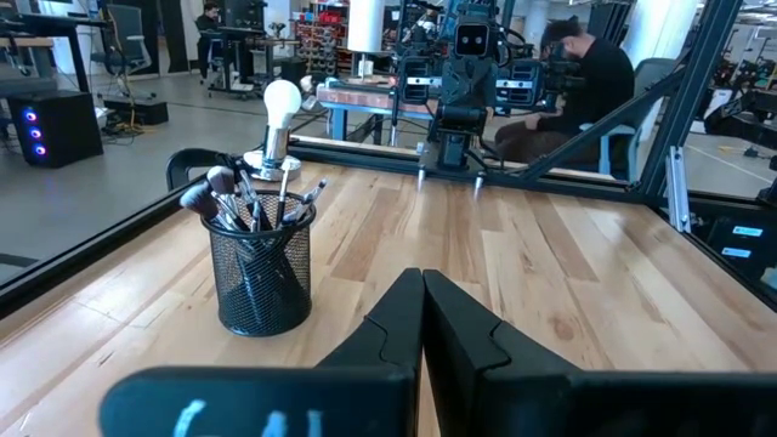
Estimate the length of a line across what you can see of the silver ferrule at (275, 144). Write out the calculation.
Real span ≈ 6.5 cm
Edges: (273, 166), (278, 128)
Span in pixels = √((278 - 273)² + (166 - 128)²) = 38 px
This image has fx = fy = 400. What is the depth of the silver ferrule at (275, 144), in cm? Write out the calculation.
Distance from the camera = focal length × real span / span in pixels = 400 × 6.5 / 38 = 68.4 cm
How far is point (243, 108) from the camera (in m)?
4.805
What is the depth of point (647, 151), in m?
0.738
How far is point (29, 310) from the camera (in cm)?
32.7
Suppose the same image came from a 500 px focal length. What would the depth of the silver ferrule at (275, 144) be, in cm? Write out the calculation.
Distance from the camera = focal length × real span / span in pixels = 500 × 6.5 / 38 = 85.5 cm
